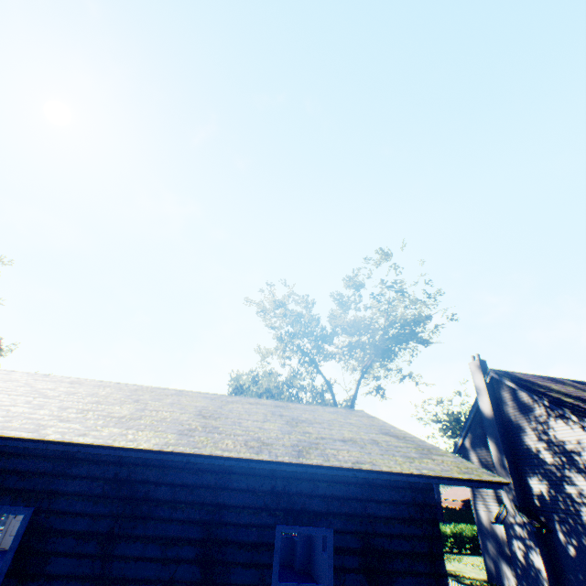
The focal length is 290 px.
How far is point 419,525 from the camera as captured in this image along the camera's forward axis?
5523 millimetres

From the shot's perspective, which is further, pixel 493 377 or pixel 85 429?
pixel 493 377

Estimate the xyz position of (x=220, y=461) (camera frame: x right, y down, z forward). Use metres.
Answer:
(-1.12, 2.57, 4.49)

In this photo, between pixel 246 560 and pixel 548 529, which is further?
pixel 548 529

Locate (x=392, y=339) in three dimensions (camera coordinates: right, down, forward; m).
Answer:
(9.00, 4.19, 26.55)

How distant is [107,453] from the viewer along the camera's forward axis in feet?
14.1

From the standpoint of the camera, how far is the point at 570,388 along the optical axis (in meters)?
17.7

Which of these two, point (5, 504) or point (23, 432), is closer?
point (23, 432)

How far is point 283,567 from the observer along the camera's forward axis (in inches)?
508

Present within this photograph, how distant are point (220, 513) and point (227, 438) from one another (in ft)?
3.99

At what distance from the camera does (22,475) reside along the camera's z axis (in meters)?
4.95

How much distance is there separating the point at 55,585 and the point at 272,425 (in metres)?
4.16

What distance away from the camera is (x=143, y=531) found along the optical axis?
4836mm

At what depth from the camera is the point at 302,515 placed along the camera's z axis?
17.4ft

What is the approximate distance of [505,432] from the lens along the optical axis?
1770 centimetres

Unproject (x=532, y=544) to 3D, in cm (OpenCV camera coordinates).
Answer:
(1201, 1261, 1470)

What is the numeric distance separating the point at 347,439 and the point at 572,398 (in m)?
17.0

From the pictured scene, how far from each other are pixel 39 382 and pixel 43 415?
447 centimetres

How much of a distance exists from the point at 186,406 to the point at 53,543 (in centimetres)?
343

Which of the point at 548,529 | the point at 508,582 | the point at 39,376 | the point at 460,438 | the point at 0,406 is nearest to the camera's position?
the point at 0,406

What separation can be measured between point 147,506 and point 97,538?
780 mm

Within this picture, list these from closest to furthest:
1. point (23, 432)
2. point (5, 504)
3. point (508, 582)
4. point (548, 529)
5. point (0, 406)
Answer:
point (23, 432)
point (5, 504)
point (0, 406)
point (548, 529)
point (508, 582)

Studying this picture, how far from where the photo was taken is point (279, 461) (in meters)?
4.54
